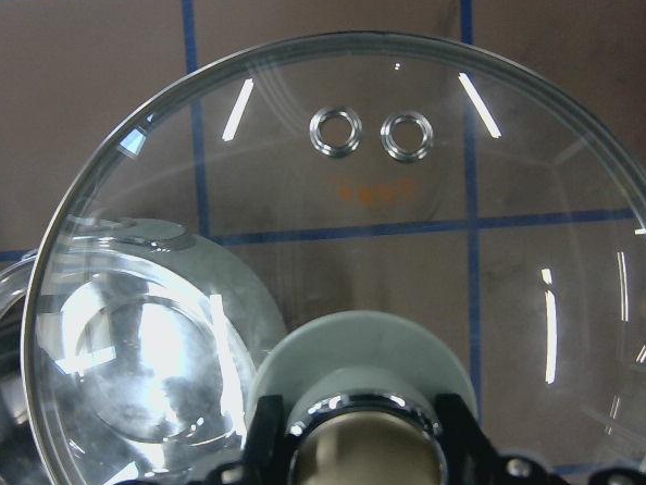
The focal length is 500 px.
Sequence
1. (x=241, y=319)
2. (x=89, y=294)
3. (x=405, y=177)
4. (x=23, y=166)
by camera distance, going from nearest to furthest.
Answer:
(x=89, y=294) < (x=241, y=319) < (x=405, y=177) < (x=23, y=166)

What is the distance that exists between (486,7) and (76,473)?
1.441 feet

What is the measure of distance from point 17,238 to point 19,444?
0.624 ft

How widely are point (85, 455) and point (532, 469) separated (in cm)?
17.3

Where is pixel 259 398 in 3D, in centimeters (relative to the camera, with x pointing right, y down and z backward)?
(-1.9, 4.6, -15.1)

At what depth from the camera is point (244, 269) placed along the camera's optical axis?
0.258 metres

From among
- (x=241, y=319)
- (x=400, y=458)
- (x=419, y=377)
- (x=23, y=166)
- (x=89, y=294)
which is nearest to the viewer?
(x=400, y=458)

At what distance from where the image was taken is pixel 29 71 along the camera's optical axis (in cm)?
45.4

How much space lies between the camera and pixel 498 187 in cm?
43.3

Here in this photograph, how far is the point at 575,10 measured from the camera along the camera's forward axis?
0.421m

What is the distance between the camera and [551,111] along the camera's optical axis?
192mm

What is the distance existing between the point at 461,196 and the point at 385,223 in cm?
7.1

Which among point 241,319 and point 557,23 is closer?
point 241,319

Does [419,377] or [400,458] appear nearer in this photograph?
[400,458]

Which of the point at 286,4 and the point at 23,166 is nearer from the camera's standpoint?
the point at 286,4

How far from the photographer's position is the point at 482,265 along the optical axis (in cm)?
44.1

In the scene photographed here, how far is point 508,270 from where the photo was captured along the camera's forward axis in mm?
435

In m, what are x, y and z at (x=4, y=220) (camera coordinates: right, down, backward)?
(-0.299, -0.021, -0.472)

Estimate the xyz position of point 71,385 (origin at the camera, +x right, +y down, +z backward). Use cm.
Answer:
(-10.2, 5.8, -20.4)

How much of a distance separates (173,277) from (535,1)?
0.385m

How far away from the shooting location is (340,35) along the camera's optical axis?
0.579ft

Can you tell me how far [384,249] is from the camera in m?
0.447

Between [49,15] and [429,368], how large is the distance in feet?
1.550
